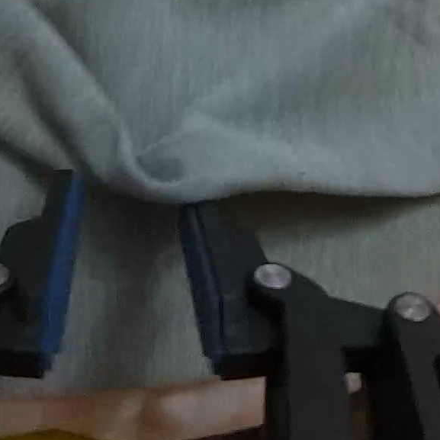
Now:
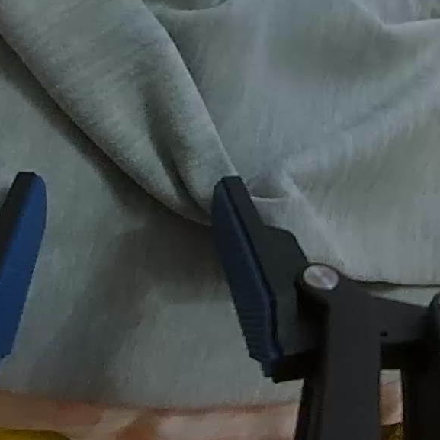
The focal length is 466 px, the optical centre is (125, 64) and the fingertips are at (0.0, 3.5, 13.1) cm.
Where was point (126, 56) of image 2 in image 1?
out of view
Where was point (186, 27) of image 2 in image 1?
[60, 2]
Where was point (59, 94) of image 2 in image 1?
out of view
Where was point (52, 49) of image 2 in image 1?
out of view
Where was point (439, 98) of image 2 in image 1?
out of view
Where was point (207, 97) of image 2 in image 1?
[97, 64]
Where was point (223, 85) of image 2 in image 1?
[115, 45]
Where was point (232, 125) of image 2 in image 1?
[134, 82]
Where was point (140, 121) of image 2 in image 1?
[29, 110]
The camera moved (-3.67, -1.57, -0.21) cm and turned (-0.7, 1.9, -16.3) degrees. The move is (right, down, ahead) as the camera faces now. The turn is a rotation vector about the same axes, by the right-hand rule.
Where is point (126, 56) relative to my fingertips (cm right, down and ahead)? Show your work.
Match in image 1: out of view, so can't triangulate
Depth by eye ≈ 14.0 cm
Right of the camera = (x − centre x) × depth ÷ focal length = (126 − 125) × 14.0 ÷ 466 = 0.0 cm
Down from the camera = (y − centre y) × depth ÷ focal length = (56 − 64) × 14.0 ÷ 466 = -0.2 cm
Offset = (right, down, depth) − fingertips = (0.0, -0.2, 14.0) − (0.0, 3.5, 13.1) = (0.0, -3.7, 0.9) cm
If I closed now, would that point be between the fingertips? no
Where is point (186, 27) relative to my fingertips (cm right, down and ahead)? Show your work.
Match in image 1: (60, 2)
Lens distortion: small
Corrected for the turn = (60, 2) rotated by (0.7, -1.9, 16.3) degrees = (65, -22)
Parallax in x = 65 − 186 = -121 px
Pixels from centre = 65 − 125 = -60 px
Depth = (focal length × move right − pixels from centre × move ahead) ÷ parallax = (466 × (-3.67) − (-60) × (-0.21)) ÷ (-121) = (-1710.22 − 12.6) ÷ (-121) = -1722.82 ÷ (-121) = 14.2 cm
Right of the camera = (x − centre x) × depth ÷ focal length = (186 − 125) × 14.2 ÷ 466 = 1.9 cm
Down from the camera = (y − centre y) × depth ÷ focal length = (27 − 64) × 14.2 ÷ 466 = -1.1 cm
Offset = (right, down, depth) − fingertips = (1.9, -1.1, 14.2) − (0.0, 3.5, 13.1) = (1.9, -4.6, 1.1) cm
If I closed now, would that point be between the fingertips? no
